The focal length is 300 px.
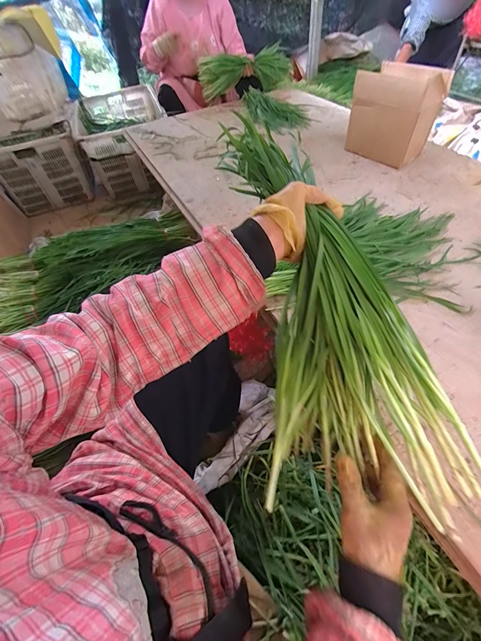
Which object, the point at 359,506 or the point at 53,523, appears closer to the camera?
the point at 53,523

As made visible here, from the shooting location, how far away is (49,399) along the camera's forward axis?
24.4 cm

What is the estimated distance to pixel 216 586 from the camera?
0.349 metres

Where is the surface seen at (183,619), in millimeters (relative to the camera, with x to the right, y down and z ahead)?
(-55, 291, 288)

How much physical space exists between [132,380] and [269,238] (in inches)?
8.43

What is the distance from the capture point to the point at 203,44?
1559mm

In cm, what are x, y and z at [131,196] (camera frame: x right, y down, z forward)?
(-62.4, -71.4, 170.3)

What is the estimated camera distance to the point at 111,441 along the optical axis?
461 mm

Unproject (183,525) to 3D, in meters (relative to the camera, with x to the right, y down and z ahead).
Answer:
(-0.071, 0.257, 0.372)

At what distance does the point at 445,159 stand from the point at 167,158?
0.973m

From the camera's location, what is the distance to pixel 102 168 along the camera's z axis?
153.6cm

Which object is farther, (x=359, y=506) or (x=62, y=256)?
(x=62, y=256)

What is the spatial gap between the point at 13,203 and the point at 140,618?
1839 mm

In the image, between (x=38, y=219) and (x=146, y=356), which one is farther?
(x=38, y=219)

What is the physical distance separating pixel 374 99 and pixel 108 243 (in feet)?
3.189

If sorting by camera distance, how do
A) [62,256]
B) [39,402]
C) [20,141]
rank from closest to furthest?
[39,402], [62,256], [20,141]

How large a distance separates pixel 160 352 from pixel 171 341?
19mm

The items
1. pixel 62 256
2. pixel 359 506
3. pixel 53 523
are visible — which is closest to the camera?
pixel 53 523

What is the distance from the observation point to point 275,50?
1.525 m

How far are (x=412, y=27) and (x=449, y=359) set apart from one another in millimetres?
2524

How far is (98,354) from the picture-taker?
28.5 centimetres

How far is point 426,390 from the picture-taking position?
0.308 metres

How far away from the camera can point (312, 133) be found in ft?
3.861
